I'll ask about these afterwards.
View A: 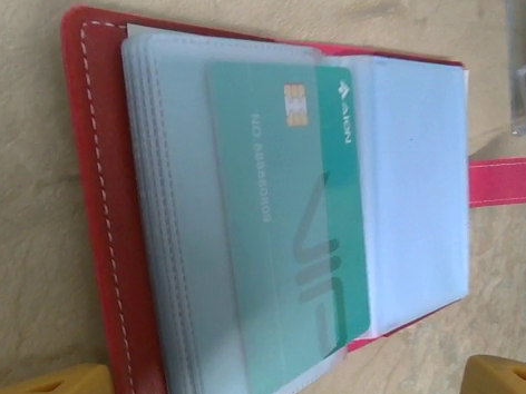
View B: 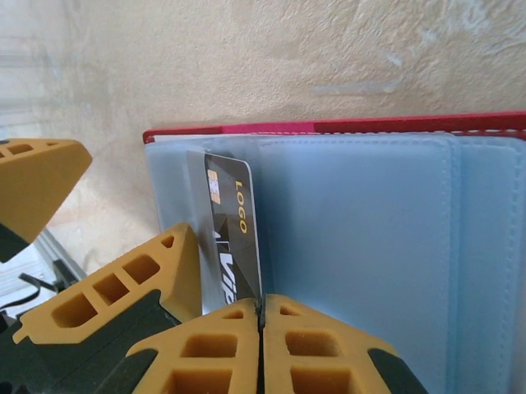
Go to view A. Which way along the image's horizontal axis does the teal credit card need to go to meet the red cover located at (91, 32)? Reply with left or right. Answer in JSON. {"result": "left"}
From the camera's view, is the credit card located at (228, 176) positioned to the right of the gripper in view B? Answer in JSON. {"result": false}
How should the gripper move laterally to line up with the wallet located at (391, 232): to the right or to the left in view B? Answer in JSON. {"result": "right"}
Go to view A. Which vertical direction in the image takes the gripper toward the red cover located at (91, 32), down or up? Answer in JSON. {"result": "up"}
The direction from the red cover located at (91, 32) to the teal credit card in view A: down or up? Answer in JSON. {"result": "down"}
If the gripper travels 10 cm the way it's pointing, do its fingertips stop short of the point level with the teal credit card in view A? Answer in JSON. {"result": false}
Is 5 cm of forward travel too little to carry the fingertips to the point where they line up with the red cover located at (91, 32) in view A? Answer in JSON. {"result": false}
